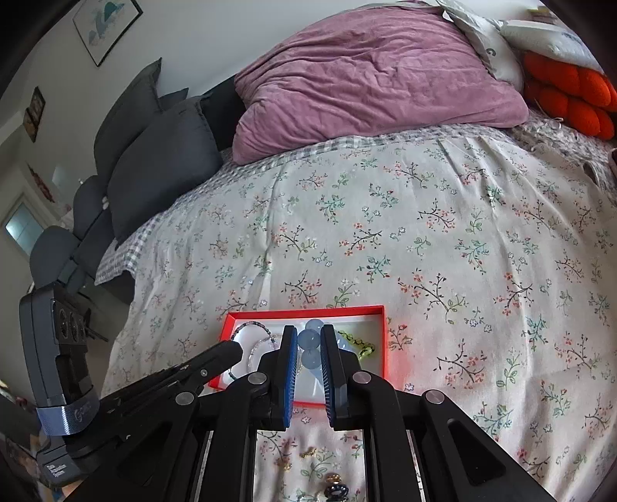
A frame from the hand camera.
How far does the spot at pixel 489,157 lie from the point of view of this shot, in inches? Roughly is fine. Number only.
11
Which one's further back, the spot at pixel 147,234 or the spot at pixel 397,111?
spot at pixel 147,234
I need to know if the spot at pixel 236,282 is closer than 9 in to the camera.
No
What's the camera depth reading for the spot at pixel 433,232, in inches? Roughly is fine. Number only.
11
